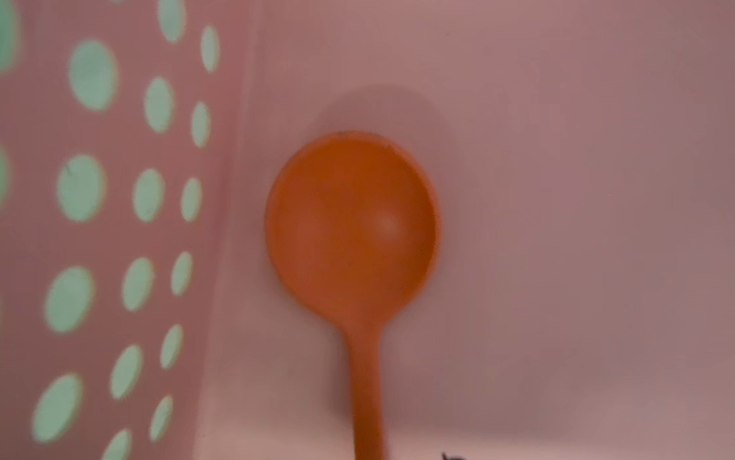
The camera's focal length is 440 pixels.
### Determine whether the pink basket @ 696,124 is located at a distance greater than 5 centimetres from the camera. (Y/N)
Y

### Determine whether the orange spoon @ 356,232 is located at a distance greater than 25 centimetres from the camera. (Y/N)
N

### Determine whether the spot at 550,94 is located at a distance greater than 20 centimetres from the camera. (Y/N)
N

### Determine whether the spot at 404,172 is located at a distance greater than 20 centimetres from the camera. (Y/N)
N

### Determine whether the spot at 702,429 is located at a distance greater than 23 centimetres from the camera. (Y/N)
N

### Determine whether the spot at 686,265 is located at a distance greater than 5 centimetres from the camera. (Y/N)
Y

